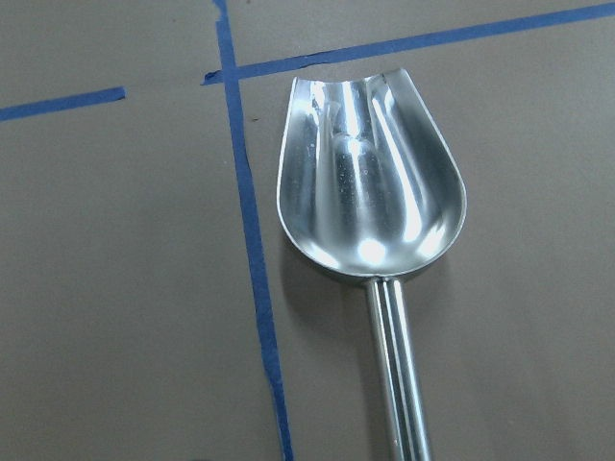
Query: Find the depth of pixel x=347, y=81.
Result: 29.9 cm
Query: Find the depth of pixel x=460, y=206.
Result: 24.2 cm
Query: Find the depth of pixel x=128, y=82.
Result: 30.4 cm
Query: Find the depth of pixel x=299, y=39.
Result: 31.0 cm
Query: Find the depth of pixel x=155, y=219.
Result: 27.6 cm
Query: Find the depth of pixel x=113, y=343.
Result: 25.6 cm
